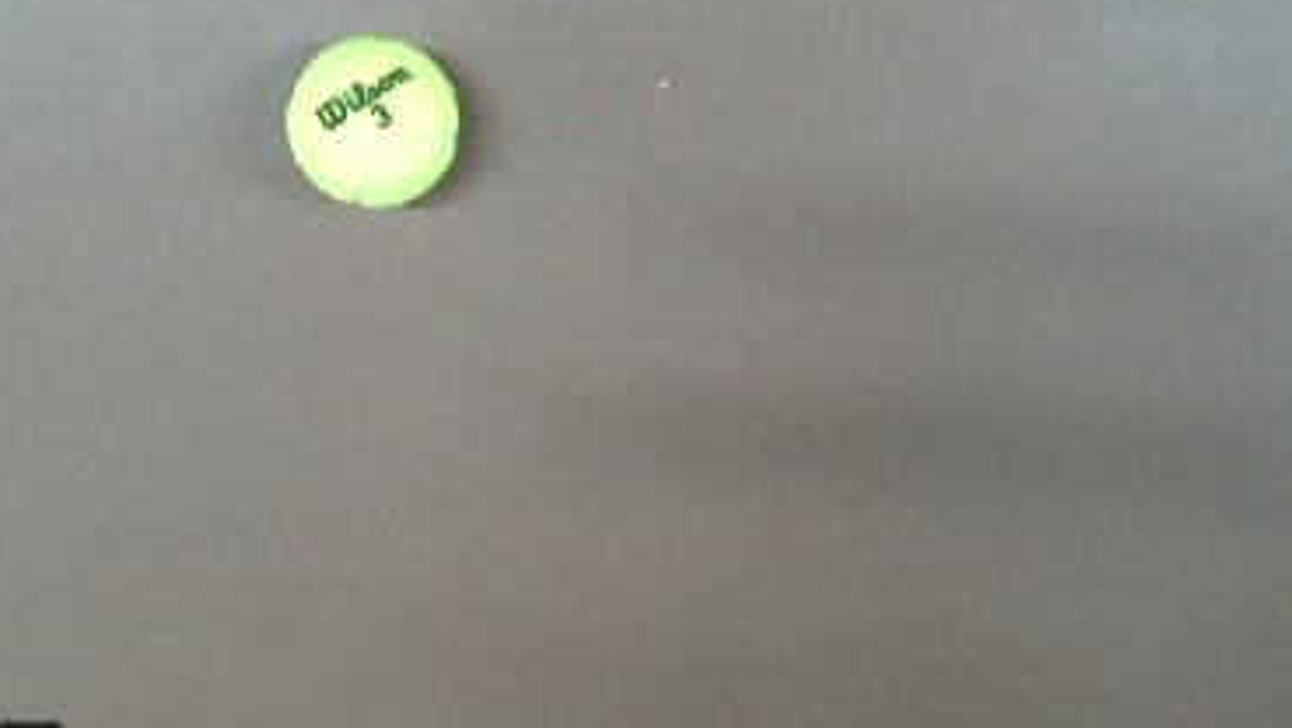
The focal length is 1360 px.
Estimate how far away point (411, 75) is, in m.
0.54
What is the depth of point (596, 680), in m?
0.63
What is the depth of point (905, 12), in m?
0.58
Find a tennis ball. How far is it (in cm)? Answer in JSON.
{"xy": [372, 127], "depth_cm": 52.8}
